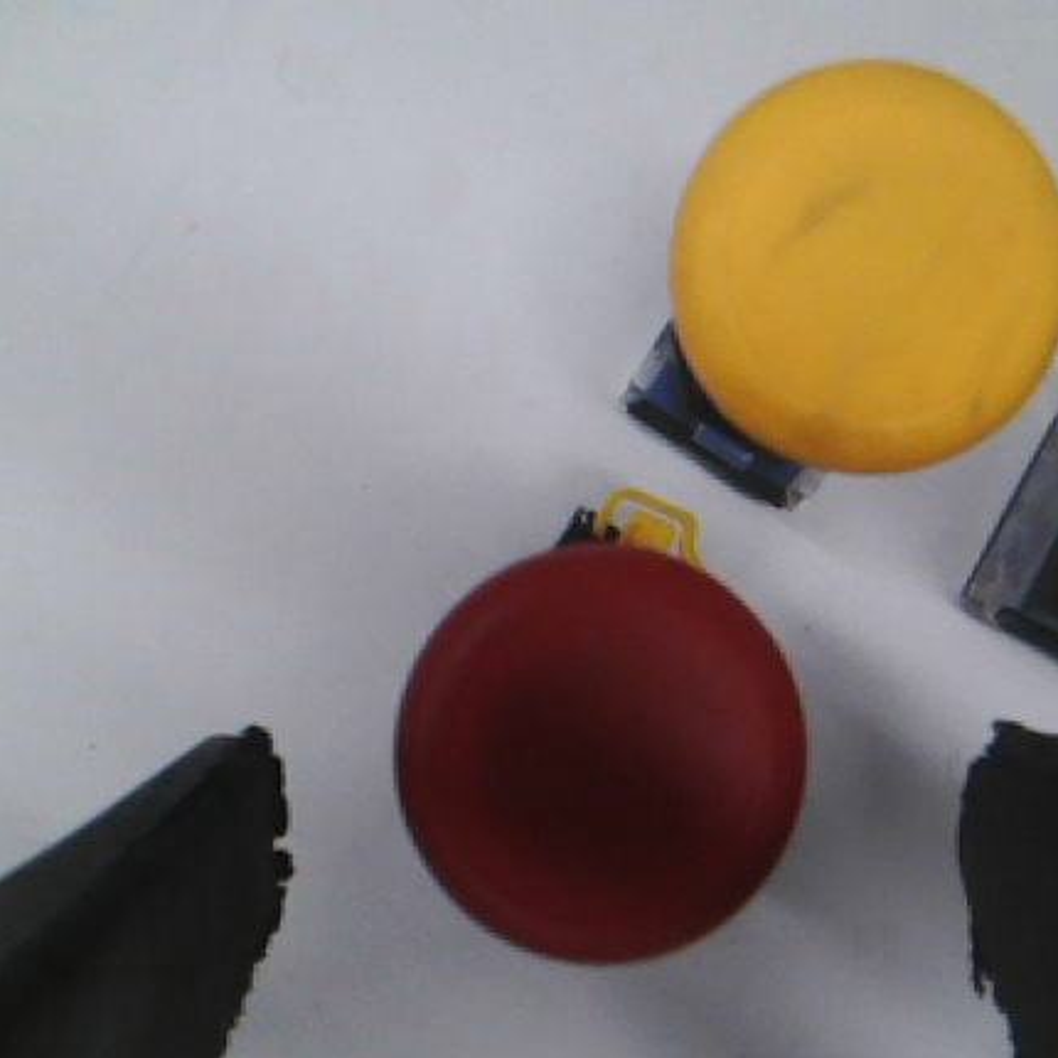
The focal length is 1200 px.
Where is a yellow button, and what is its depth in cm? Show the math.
Pixel: (869, 244)
Edges: (872, 62), (872, 471)
Span in the image = 471 − 62 = 409 px
Real span ≈ 3.9 cm
Distance from the camera = focal length × real span ÷ span in the image = 1200 × 3.9 ÷ 409 = 11.4 cm
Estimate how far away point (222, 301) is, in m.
0.184
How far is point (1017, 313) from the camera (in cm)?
11.4
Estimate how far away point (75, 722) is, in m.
0.184
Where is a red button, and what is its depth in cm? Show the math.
Pixel: (604, 749)
Edges: (456, 608), (746, 899)
Span in the image = √((746 − 456)² + (899 − 608)²) = 411 px
Real span ≈ 3.9 cm
Distance from the camera = focal length × real span ÷ span in the image = 1200 × 3.9 ÷ 411 = 11.4 cm
